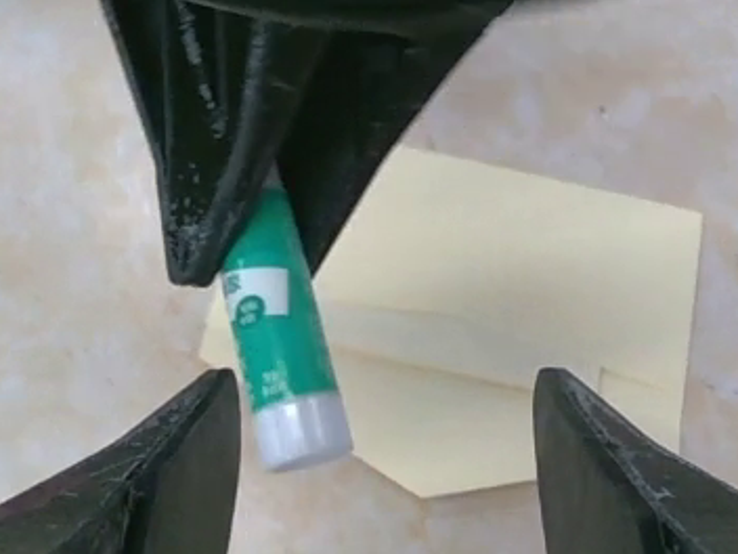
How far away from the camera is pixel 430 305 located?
42.2 centimetres

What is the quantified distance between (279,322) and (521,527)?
236 millimetres

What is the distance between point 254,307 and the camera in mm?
193

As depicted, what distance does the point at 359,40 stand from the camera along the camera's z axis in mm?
196

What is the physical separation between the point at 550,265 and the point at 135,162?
8.13 inches

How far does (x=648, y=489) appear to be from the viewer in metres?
0.09

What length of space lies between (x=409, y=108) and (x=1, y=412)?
0.922 feet

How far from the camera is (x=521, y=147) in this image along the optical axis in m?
0.45

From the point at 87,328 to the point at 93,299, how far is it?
0.55 inches

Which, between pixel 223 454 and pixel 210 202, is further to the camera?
pixel 210 202

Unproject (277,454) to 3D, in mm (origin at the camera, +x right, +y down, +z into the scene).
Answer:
(-18, 36, 186)

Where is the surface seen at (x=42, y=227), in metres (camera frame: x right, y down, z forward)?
(-0.152, -0.023, 0.432)

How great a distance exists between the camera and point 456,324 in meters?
0.42

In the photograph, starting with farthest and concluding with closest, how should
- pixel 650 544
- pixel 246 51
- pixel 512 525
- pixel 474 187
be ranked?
pixel 474 187 > pixel 512 525 > pixel 246 51 > pixel 650 544

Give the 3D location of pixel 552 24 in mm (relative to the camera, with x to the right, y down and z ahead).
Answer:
(99, -136, 481)

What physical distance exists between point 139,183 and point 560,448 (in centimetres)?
34.6

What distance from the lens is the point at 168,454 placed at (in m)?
0.11

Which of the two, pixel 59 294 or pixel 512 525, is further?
pixel 59 294

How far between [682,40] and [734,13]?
3.8cm

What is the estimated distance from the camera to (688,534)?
0.08 metres

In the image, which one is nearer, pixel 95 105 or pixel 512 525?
pixel 512 525

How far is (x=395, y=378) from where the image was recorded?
40.9cm

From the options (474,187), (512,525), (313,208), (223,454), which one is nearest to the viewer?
(223,454)
